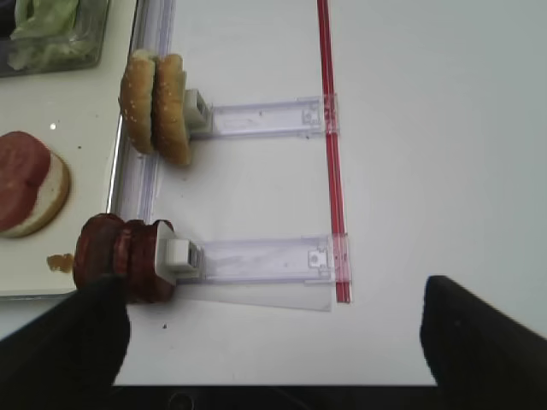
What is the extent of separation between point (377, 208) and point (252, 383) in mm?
163

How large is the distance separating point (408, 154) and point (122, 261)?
0.241 meters

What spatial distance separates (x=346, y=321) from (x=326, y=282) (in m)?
0.032

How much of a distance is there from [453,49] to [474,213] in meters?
0.159

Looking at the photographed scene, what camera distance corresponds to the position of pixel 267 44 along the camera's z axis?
1.357 ft

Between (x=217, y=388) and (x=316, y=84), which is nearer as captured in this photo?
(x=217, y=388)

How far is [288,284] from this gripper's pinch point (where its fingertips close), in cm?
21.0

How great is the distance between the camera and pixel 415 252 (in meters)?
0.323

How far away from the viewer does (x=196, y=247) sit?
0.328m

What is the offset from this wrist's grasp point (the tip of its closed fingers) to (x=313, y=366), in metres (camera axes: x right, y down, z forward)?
(0.027, 0.093, 0.183)

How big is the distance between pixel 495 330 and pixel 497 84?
1.122 feet

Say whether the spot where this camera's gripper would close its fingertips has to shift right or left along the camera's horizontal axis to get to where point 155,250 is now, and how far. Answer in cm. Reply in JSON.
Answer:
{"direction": "left", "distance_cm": 8.2}

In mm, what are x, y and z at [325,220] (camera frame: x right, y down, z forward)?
(40, 24, 340)

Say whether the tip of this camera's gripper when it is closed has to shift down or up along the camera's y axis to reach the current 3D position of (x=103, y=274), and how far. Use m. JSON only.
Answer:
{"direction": "down", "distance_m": 0.022}

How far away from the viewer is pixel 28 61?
41.5 centimetres

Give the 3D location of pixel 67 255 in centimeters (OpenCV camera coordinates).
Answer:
(-17.4, 5.3, 35.0)

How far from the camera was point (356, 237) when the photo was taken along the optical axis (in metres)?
0.332

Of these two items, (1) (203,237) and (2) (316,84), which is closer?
(1) (203,237)

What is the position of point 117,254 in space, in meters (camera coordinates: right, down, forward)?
(-0.108, 0.043, 0.286)

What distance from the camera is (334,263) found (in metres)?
0.325

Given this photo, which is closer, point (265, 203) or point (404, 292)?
point (404, 292)

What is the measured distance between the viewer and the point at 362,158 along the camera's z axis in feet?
1.171

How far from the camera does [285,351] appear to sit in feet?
1.011

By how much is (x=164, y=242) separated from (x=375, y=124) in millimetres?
205

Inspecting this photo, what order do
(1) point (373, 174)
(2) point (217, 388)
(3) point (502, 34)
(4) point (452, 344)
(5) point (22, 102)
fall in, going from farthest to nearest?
(5) point (22, 102) > (3) point (502, 34) > (1) point (373, 174) > (2) point (217, 388) > (4) point (452, 344)

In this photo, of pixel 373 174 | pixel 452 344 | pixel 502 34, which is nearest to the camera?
pixel 452 344

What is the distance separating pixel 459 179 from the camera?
340mm
